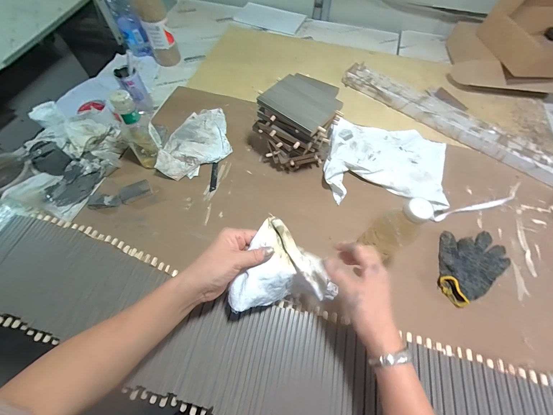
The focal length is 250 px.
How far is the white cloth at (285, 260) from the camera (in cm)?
35.7
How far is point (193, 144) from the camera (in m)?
0.67
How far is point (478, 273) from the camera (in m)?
0.53
